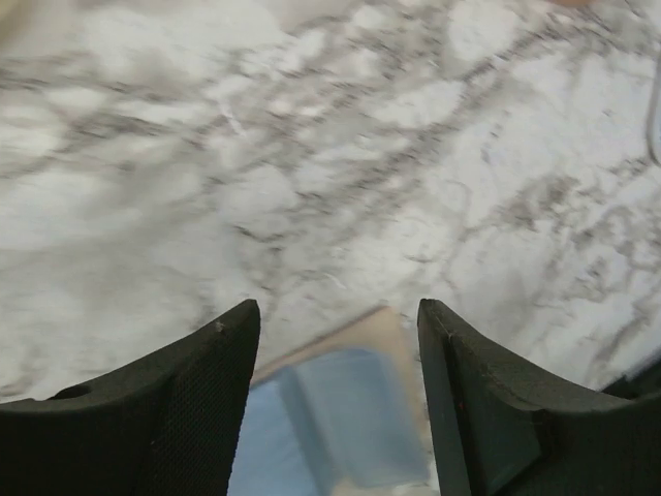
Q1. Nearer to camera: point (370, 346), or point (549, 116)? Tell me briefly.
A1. Between point (549, 116) and point (370, 346), the nearer to the camera turns out to be point (370, 346).

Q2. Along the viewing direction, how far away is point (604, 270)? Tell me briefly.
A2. Looking through the camera, point (604, 270) is about 0.392 m away.

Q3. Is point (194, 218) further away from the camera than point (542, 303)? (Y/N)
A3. N

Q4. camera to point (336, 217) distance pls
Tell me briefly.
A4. The estimated depth of point (336, 217) from the camera is 0.268 m.

